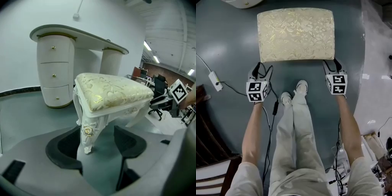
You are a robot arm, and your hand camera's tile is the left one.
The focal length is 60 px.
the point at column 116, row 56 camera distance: 691 mm
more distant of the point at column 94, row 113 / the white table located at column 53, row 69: the white table located at column 53, row 69
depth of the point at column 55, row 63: 412 mm
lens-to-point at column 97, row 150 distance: 357 mm
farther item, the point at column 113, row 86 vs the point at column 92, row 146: the point at column 92, row 146
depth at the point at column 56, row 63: 415 mm
